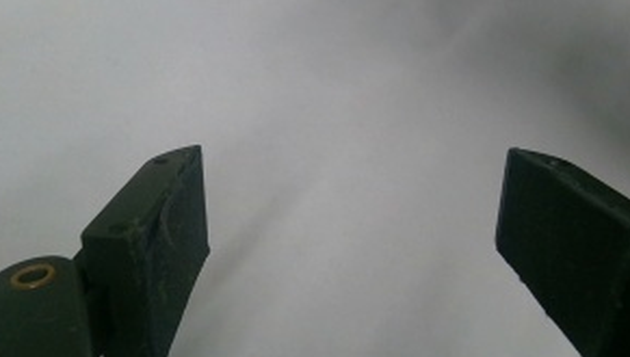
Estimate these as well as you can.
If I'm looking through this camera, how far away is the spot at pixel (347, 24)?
8.6 in
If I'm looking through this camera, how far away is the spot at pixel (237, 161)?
6.7 in
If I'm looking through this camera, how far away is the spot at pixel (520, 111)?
9.2 in
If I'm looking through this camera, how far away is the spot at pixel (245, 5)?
7.9 in
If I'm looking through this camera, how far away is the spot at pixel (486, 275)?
7.4 in
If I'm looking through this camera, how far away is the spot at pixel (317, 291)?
6.3 in
